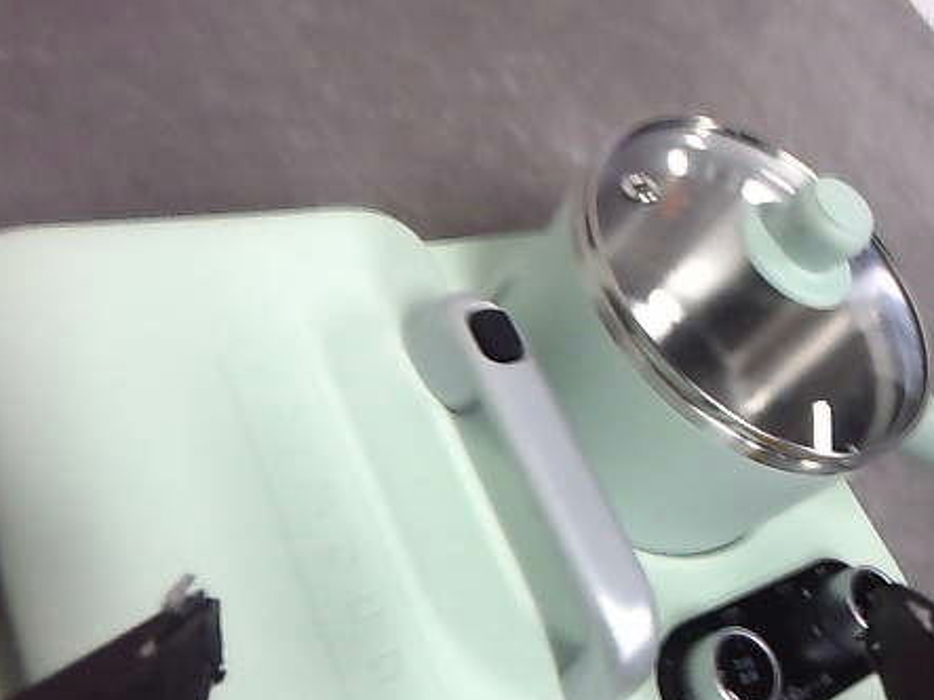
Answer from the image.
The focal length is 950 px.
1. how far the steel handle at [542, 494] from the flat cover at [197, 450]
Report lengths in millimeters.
102 mm.
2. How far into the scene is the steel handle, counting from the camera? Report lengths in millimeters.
287 mm.
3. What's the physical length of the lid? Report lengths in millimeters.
149 mm.
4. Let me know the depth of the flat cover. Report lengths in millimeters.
282 mm.
